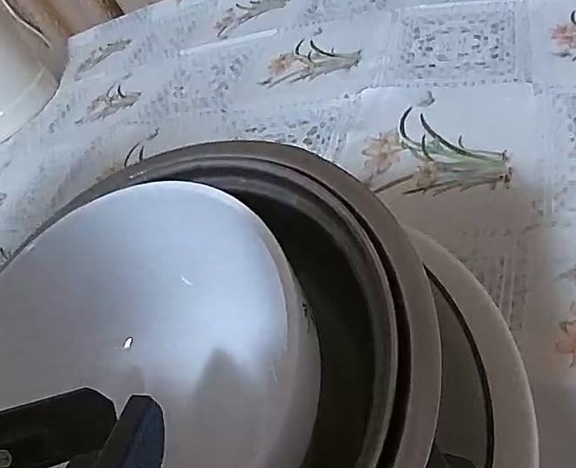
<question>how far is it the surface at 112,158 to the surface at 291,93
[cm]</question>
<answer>14.6</answer>
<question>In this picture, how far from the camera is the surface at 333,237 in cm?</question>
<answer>13.3</answer>
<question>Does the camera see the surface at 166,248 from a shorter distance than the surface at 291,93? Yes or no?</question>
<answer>yes</answer>
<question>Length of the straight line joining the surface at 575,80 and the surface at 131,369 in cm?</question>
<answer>26.4</answer>
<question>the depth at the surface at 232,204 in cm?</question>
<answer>13.0</answer>
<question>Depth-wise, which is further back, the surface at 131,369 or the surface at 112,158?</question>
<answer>surface at 112,158</answer>
